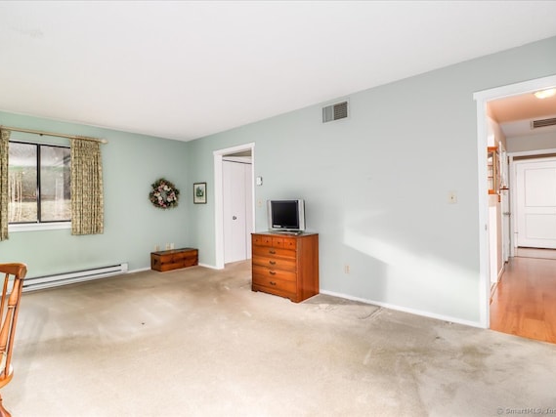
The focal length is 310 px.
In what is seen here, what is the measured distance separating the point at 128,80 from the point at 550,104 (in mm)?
5301

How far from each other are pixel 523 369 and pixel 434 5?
260 centimetres

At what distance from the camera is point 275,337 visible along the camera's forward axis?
273 centimetres

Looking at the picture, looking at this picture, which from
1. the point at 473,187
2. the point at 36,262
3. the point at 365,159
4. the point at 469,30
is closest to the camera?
the point at 469,30

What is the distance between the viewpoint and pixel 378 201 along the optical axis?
141 inches

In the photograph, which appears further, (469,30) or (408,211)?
(408,211)

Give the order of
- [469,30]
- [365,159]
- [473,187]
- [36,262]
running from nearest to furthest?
[469,30]
[473,187]
[365,159]
[36,262]

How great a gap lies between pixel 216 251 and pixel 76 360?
133 inches

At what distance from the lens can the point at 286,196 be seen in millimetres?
4492

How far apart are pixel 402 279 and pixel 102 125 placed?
16.4 feet

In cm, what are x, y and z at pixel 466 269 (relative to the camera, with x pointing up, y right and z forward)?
(-58, 182, 301)

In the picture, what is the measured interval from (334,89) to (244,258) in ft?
13.2

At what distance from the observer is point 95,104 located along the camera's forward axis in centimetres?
394

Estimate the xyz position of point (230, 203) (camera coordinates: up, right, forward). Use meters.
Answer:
(0.10, -0.96, 6.14)

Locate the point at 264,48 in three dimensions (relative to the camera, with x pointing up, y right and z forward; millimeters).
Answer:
(1380, -119, 2645)

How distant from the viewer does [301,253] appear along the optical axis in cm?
378

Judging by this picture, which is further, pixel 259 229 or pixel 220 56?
pixel 259 229

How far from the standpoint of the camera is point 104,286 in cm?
447

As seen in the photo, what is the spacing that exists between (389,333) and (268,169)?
2853 mm

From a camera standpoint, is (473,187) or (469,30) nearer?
(469,30)

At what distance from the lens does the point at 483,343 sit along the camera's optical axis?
2.60 metres

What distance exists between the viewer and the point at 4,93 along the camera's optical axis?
11.5 feet

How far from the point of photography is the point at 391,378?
2095 mm
